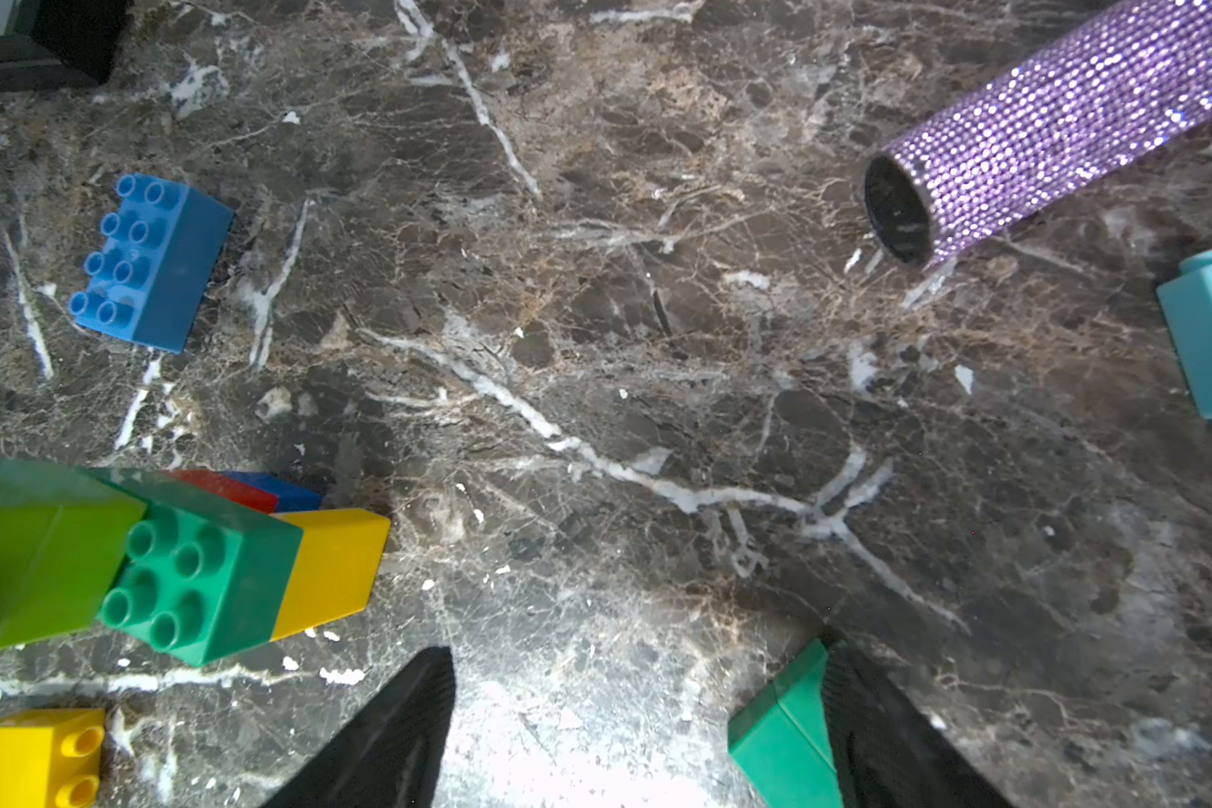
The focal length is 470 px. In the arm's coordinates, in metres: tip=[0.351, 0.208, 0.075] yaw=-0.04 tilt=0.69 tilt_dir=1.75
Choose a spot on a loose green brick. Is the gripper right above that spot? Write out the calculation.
Loose green brick: at (783, 739)
Going straight down, the gripper lands at: (670, 605)
Offset right in the image ≈ 0.033 m
Offset up in the image ≈ -0.030 m
Image right, in the arm's axes = (cos(yaw), sin(yaw)) = (cos(-0.04), sin(-0.04)) = (0.999, -0.040)
Image up, in the arm's axes = (-sin(yaw), cos(yaw)) = (0.040, 0.999)
Move = offset right × image right + offset up × image up = 0.033 × (0.999, -0.040) + (-0.030) × (0.040, 0.999) = (0.032, -0.031) m
Goal = tip + move = (0.351, 0.208) + (0.032, -0.031) = (0.383, 0.177) m
Distance to move = √(0.032² + (-0.031)²) = 0.045 m
Lined up (within 0.02 m)? 0.045 ≥ 0.02, so no
